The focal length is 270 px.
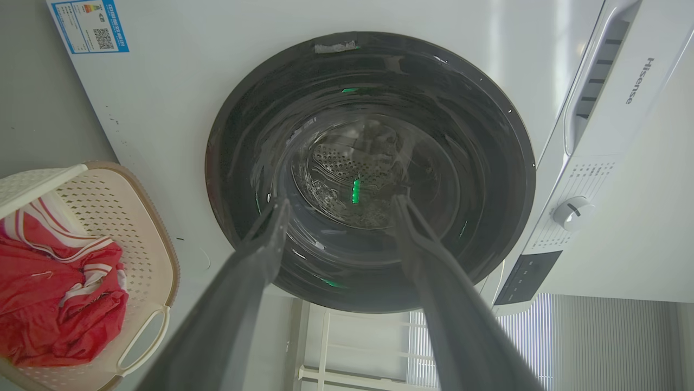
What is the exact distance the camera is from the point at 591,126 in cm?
35.3

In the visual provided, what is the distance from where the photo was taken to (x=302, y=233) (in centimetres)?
52.5

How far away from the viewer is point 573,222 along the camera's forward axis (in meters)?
0.43

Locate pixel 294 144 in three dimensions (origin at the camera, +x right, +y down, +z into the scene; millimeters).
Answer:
(-81, -69, 420)

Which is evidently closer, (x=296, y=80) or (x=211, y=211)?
(x=296, y=80)

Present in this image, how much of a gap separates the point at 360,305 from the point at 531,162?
1.307 feet

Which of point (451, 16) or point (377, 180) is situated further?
point (377, 180)

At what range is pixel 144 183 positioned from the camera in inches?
20.23

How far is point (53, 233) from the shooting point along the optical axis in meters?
0.38

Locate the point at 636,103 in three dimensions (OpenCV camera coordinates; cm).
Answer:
(38.8, -11.2, 33.1)

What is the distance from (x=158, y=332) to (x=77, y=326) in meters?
0.11

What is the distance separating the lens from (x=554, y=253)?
0.51 meters

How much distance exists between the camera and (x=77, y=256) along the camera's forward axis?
40.8cm

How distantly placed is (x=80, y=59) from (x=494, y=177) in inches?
25.76

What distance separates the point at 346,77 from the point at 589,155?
37.3 centimetres

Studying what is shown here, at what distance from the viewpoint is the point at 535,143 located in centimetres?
37.1

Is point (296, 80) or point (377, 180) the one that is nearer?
point (296, 80)
